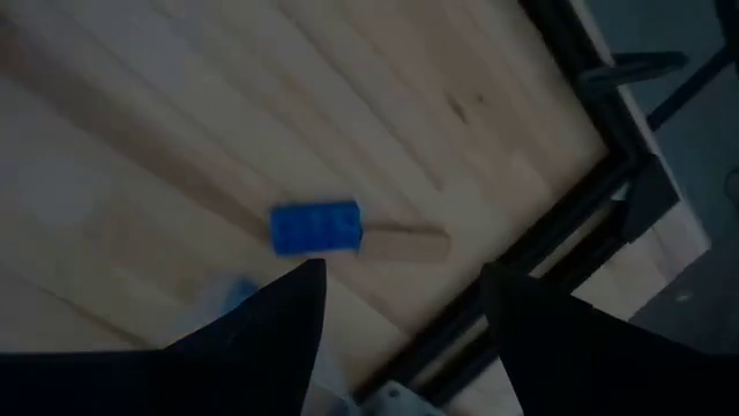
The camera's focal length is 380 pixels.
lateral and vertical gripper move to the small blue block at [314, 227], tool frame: left 2.1 inches; down 2.1 inches
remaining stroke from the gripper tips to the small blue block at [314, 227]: 6.2 inches
